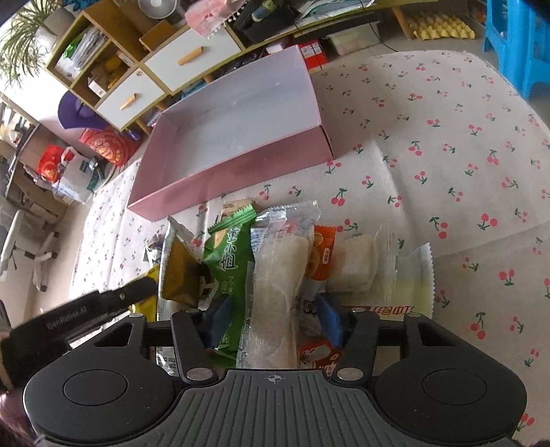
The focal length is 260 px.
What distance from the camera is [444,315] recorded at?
0.136m

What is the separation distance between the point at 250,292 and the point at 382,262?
85 millimetres

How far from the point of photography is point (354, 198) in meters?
0.202

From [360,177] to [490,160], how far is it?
0.123m

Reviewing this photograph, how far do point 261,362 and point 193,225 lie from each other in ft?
0.602

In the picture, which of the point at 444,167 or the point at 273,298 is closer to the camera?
the point at 273,298

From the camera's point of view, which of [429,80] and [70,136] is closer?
[429,80]

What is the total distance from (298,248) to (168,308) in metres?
0.108

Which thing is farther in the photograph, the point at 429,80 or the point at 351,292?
the point at 429,80

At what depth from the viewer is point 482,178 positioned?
0.504 ft

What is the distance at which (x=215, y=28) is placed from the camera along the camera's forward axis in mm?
662

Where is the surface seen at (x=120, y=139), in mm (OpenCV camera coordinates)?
(-896, -565, 1207)

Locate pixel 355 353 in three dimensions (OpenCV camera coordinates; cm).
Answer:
(2.2, 3.3, 6.5)

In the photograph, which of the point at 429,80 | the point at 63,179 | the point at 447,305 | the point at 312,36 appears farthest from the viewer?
the point at 63,179

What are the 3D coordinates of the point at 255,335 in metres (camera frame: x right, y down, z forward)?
(-0.012, 0.058, 0.142)

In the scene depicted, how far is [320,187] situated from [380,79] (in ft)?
0.544

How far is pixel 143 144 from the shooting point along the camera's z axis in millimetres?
1245

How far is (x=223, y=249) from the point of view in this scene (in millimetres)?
170

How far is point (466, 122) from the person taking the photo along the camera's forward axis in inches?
6.89

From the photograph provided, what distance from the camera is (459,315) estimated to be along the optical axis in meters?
0.131

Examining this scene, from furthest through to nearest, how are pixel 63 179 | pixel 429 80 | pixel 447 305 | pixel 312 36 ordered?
pixel 63 179, pixel 312 36, pixel 429 80, pixel 447 305

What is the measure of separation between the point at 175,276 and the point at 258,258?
0.171 ft

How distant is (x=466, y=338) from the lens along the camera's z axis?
123mm
